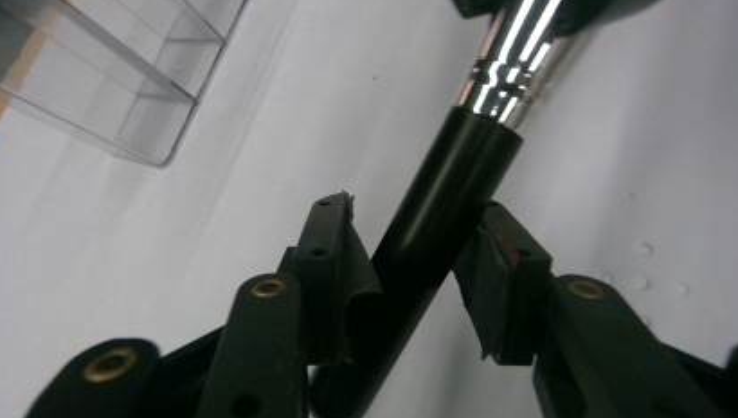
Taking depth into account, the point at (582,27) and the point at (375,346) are 7.2cm apart.
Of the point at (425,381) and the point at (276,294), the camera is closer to the point at (276,294).
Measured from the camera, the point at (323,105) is 19.0cm away.
